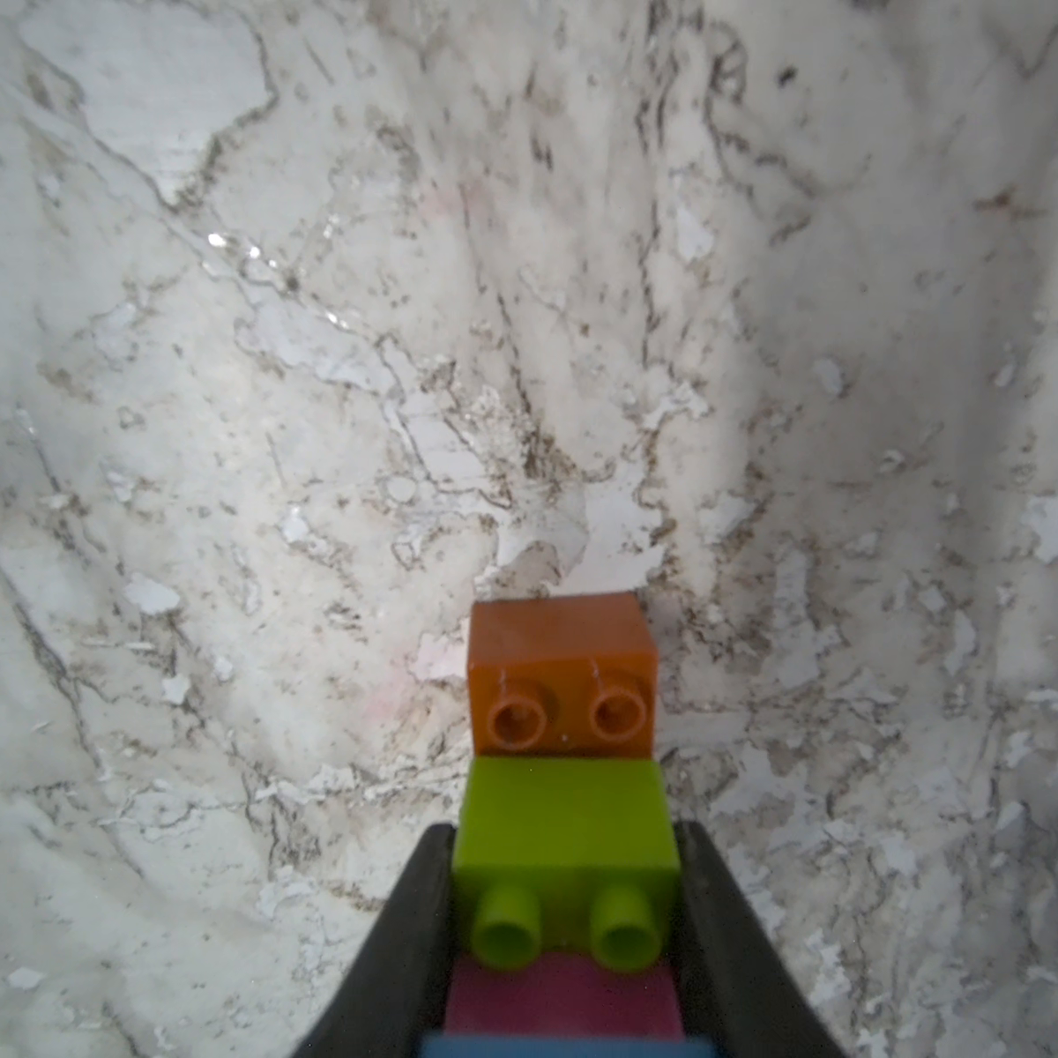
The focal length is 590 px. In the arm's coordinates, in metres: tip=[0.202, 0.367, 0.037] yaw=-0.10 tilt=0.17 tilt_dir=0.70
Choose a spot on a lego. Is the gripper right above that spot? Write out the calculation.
Lego: at (558, 915)
Going straight down, the gripper lands at: (553, 864)
Offset right in the picture ~ -0.002 m
Offset up in the picture ~ 0.006 m (measured in the arm's xy plane; from this camera angle, the point appears below the landing spot)
Picture right, in the arm's axes = (cos(yaw), sin(yaw)) = (cos(-0.10), sin(-0.10)) = (0.995, -0.100)
Picture up, in the arm's axes = (-sin(yaw), cos(yaw)) = (0.100, 0.995)
Move = offset right * picture right + offset up * picture up = -0.002 * (0.995, -0.100) + 0.006 * (0.100, 0.995) = (-0.001, 0.006) m
New position = tip + move = (0.202, 0.367) + (-0.001, 0.006) = (0.201, 0.373) m
Length of the move = sqrt((-0.001)**2 + 0.006**2) = 0.006 m
Lined up (within 0.02 m)? 0.006 < 0.02, so yes
